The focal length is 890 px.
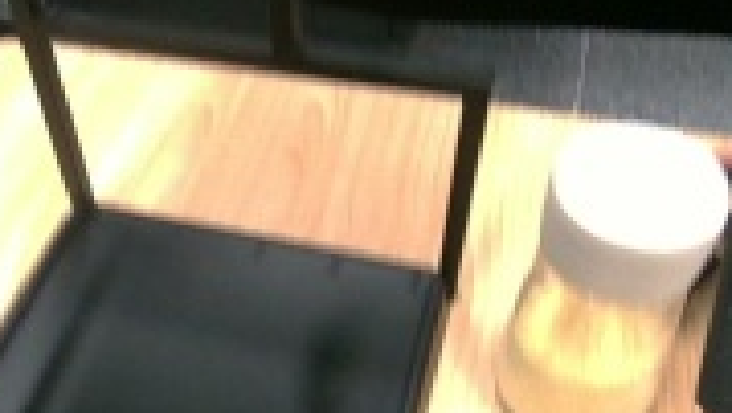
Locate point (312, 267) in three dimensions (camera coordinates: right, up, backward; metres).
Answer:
(-0.029, -0.032, -0.464)

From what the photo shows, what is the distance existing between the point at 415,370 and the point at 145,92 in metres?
0.254

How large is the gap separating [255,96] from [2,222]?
17.3cm

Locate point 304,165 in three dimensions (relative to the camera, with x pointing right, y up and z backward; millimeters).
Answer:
(-37, 24, -513)

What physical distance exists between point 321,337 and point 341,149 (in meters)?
0.130

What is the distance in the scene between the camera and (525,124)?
1.853 ft

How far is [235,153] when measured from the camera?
1.695 ft

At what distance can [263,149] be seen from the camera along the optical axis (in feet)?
1.704

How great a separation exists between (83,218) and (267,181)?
0.106 meters

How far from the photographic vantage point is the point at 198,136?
1.719 feet

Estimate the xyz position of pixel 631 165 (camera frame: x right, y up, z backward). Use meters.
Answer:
(0.097, 0.015, -0.354)

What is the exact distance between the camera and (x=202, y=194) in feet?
1.621

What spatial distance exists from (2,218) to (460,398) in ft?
0.879

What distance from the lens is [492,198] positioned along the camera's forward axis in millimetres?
524

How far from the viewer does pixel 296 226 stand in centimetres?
48.1

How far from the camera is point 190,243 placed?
0.470m

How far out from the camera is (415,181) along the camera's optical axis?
0.509 m

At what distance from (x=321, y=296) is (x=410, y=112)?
0.147m
